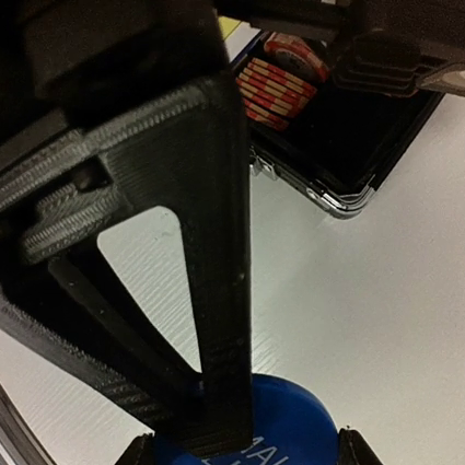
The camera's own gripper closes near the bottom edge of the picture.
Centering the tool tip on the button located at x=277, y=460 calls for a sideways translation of 0.9 cm right.
